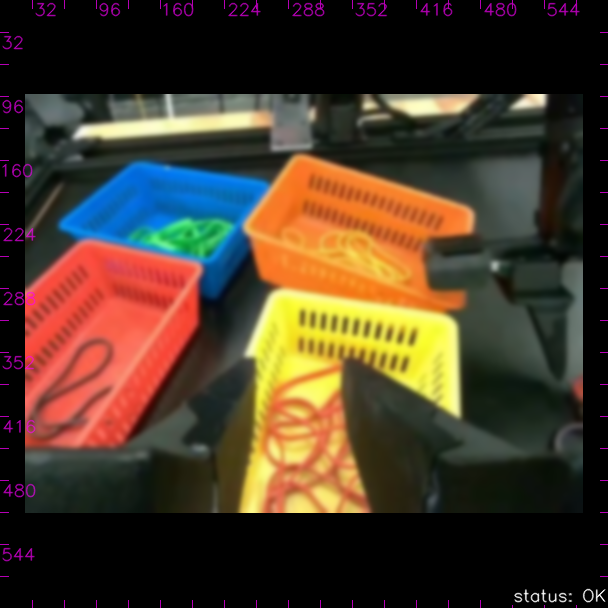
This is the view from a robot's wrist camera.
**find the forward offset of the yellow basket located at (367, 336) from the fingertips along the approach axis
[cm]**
Around 13 cm

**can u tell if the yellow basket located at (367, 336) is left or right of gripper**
Right

